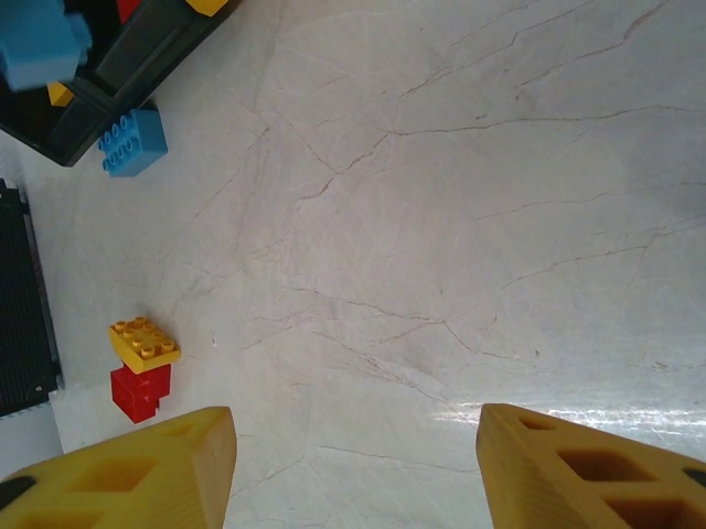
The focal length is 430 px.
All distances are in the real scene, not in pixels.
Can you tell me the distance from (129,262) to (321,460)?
0.256m

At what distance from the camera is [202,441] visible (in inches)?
2.95

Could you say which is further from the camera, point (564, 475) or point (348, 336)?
point (348, 336)

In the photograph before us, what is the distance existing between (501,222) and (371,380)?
10.5 centimetres

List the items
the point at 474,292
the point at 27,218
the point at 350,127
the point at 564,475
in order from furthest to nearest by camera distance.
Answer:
the point at 27,218 > the point at 350,127 > the point at 474,292 > the point at 564,475

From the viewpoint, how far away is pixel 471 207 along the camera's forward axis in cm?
17.2

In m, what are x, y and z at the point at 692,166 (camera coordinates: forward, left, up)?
(0.126, -0.101, 0.029)

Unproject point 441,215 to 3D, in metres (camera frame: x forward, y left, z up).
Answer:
(0.181, -0.039, 0.021)

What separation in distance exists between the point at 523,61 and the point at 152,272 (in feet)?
1.050

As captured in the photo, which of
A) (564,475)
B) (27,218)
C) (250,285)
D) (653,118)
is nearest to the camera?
(564,475)

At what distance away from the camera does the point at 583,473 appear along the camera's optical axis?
0.072 m

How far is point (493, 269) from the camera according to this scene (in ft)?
0.558

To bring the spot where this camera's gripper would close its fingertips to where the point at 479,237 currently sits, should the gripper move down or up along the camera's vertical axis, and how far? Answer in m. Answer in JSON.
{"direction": "up", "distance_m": 0.046}

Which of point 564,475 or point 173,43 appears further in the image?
point 173,43

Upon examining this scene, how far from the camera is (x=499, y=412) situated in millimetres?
83

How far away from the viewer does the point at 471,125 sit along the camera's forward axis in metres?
0.167

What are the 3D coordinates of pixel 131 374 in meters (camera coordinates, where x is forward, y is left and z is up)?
(0.380, 0.191, -0.096)

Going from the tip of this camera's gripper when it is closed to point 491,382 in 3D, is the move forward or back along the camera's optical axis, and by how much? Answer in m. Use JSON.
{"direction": "forward", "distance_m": 0.086}

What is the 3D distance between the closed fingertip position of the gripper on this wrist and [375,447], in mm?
148

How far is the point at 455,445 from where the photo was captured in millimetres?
195

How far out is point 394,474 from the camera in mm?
222

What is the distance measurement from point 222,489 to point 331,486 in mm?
192

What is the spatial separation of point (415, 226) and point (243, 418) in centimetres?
20.1

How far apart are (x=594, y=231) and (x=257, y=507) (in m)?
0.294

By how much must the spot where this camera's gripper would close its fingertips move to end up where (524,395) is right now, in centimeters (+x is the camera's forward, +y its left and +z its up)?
(7.7, -6.8, -1.6)

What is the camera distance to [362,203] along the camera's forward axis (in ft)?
0.680

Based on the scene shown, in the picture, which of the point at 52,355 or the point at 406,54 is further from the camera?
the point at 52,355
